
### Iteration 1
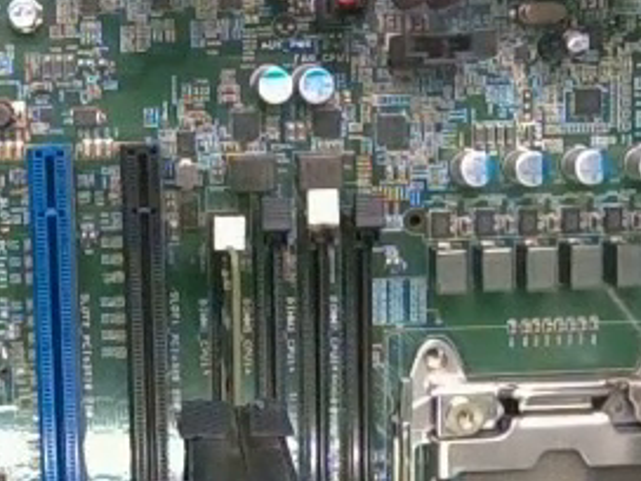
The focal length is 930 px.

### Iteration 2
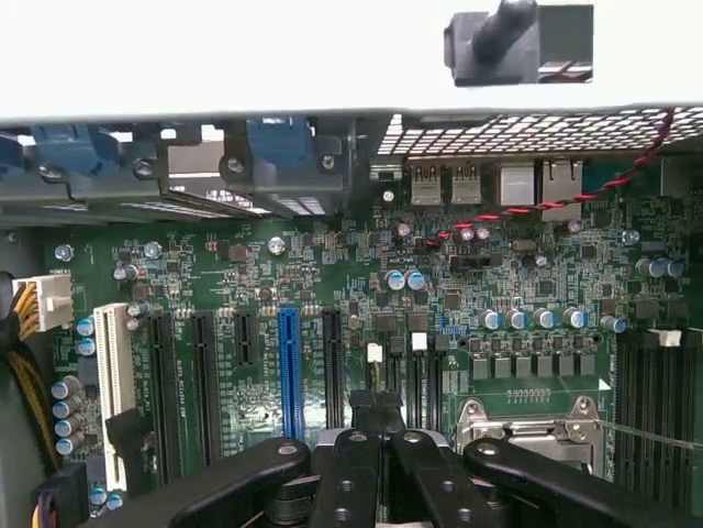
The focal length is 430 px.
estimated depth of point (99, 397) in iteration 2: 21.0 cm.
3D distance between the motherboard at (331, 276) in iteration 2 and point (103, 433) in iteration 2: 12.5 cm.
